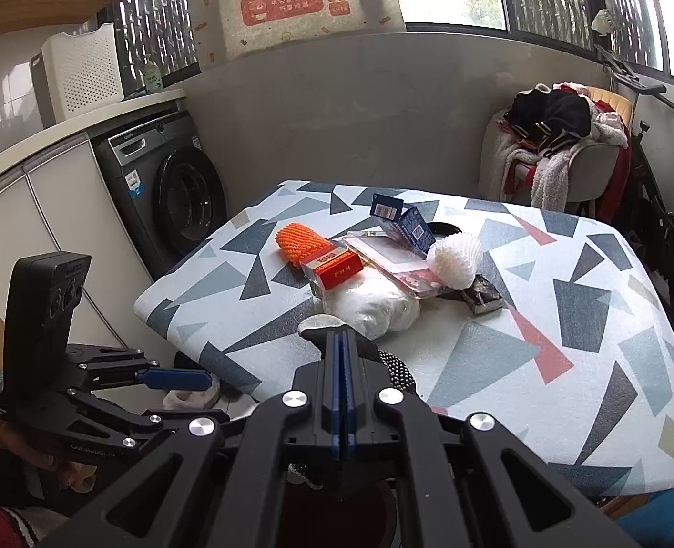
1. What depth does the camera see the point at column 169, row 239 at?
90 centimetres
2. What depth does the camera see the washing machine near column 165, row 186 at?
86 centimetres
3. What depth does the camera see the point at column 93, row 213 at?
62 centimetres
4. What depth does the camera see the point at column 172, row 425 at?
13 centimetres
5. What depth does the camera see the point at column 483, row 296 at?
35 centimetres
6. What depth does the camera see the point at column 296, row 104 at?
111 centimetres
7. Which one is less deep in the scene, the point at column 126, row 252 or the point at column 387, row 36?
The point at column 126, row 252
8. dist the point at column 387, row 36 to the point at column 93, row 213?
126 centimetres
